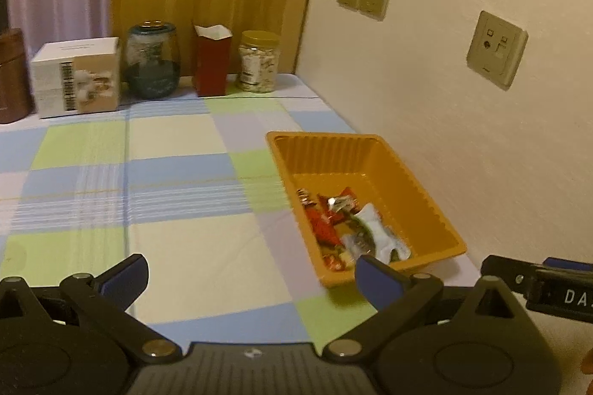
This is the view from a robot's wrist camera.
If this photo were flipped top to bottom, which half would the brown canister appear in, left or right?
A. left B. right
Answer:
A
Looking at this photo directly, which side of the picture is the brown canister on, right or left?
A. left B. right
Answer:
A
